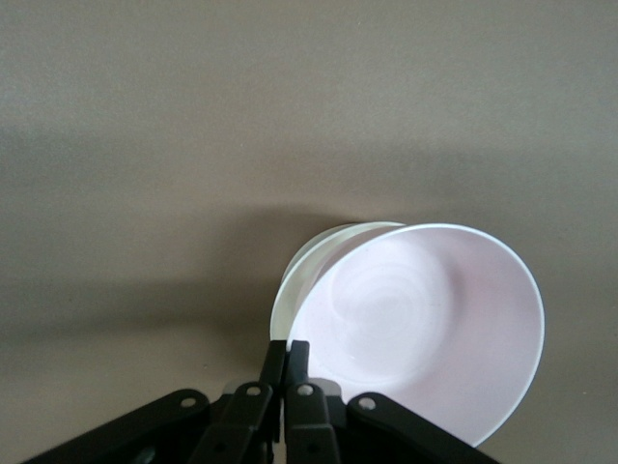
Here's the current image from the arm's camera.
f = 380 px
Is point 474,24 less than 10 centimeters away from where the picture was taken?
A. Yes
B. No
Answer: B. No
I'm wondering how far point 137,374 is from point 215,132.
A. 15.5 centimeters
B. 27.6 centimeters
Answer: A. 15.5 centimeters
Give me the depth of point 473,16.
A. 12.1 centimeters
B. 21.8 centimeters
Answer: B. 21.8 centimeters
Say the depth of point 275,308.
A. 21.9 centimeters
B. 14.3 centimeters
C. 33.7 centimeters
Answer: A. 21.9 centimeters
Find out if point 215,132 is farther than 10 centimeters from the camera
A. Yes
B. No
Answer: A. Yes
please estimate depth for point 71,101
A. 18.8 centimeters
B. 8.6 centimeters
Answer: A. 18.8 centimeters
